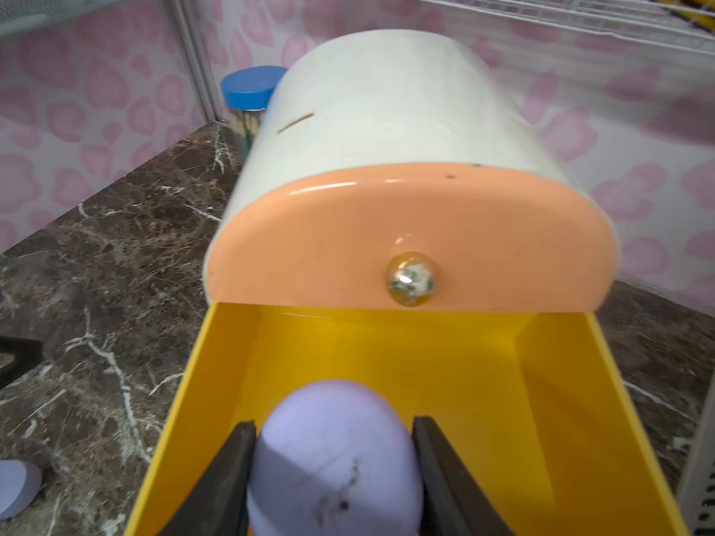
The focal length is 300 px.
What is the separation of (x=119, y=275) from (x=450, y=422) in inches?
16.99

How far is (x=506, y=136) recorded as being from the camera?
134 mm

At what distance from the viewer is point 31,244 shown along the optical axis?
401 millimetres

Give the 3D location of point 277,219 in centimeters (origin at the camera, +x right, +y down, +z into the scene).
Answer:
(-3.4, -1.9, 12.3)

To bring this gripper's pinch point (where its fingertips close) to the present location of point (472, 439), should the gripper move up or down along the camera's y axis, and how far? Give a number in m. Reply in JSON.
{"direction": "down", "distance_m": 0.053}

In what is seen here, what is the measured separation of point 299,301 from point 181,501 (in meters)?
0.109

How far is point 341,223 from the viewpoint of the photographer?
0.125m

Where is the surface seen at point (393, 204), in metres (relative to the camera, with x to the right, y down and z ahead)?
(0.013, -0.023, 0.119)

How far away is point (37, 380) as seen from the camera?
29.4 centimetres

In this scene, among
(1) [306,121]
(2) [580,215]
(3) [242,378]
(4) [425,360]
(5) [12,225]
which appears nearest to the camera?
(2) [580,215]

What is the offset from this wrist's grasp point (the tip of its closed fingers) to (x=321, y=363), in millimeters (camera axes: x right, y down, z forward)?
(-18, 17, 132)

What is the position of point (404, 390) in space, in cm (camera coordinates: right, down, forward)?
(3.2, 8.2, 21.9)

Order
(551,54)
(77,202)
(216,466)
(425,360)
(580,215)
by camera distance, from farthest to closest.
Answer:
(77,202)
(551,54)
(425,360)
(580,215)
(216,466)

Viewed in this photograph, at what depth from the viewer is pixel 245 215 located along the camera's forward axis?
0.413 ft

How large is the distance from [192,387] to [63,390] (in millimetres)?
281

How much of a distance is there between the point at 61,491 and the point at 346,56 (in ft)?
1.348

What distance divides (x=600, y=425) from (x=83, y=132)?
72.1 cm

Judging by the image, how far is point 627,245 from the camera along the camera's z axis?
1.406 feet

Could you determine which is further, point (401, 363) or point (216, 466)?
point (401, 363)

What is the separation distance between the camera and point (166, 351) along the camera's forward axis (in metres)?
0.323

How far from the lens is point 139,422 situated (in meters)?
0.280

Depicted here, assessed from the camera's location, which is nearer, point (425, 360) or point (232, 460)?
point (232, 460)

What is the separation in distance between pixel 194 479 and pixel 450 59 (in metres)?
0.263

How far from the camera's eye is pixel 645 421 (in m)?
0.322

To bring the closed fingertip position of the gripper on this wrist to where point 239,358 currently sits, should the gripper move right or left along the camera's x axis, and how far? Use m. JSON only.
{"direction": "left", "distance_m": 0.073}

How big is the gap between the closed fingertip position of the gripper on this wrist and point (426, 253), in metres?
0.082
